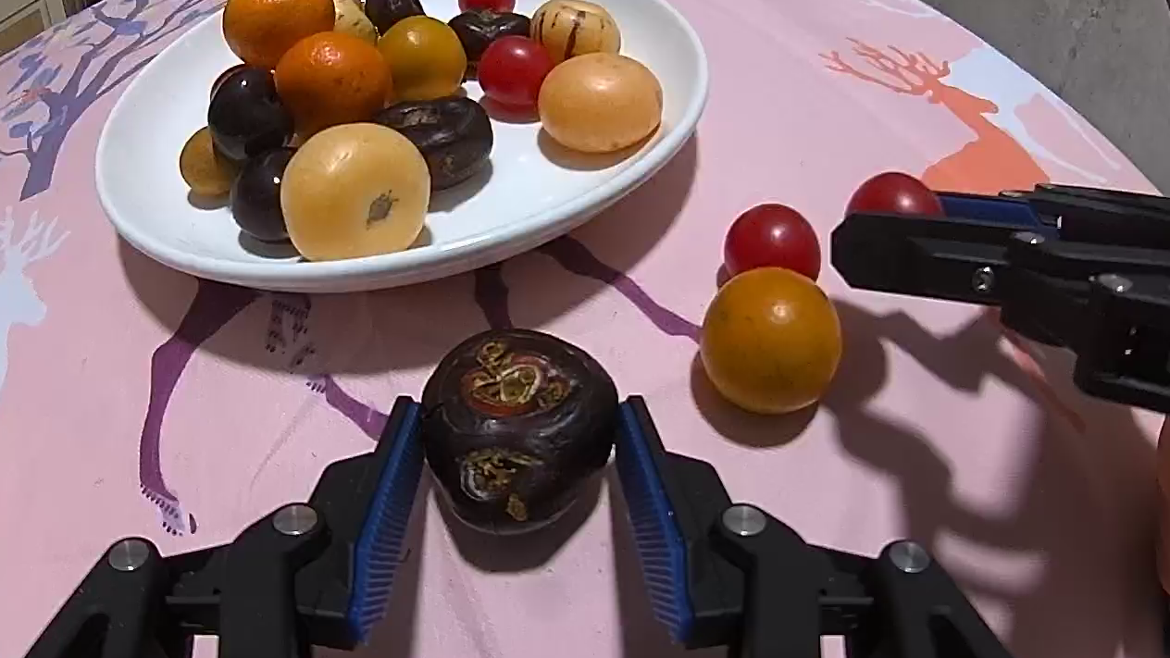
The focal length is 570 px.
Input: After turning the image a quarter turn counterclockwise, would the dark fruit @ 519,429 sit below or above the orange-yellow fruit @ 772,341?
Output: below
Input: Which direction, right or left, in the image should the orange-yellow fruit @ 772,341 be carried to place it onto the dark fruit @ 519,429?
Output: left
